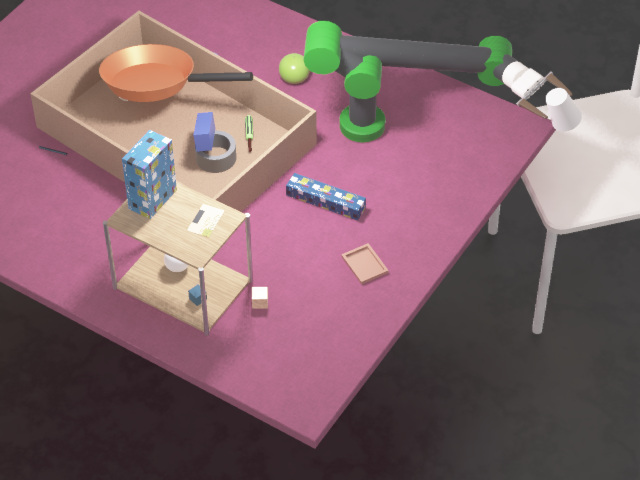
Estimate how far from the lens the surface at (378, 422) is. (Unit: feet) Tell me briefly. Depth: 14.6 feet.
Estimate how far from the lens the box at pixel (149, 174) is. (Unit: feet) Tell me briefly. Depth: 12.0 feet.
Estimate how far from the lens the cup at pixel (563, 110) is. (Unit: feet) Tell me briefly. Depth: 13.5 feet.
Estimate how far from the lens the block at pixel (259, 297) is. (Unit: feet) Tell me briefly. Depth: 12.6 feet.
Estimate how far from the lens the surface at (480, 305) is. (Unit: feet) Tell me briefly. Depth: 15.4 feet.
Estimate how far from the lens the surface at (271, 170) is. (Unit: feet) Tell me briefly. Depth: 13.4 feet.
